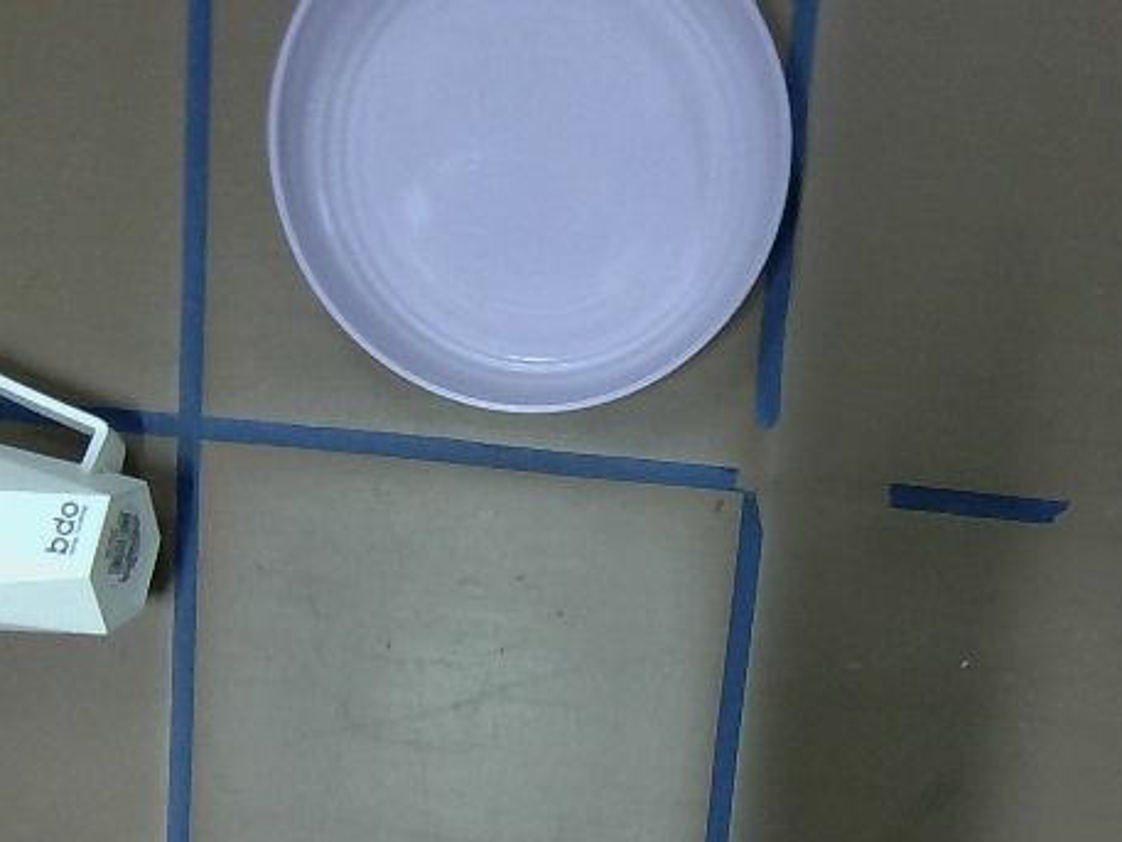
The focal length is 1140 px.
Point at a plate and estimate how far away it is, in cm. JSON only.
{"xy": [533, 190], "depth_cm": 45.3}
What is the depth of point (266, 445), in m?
0.48
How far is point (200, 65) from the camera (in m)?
0.45
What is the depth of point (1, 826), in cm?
51.2
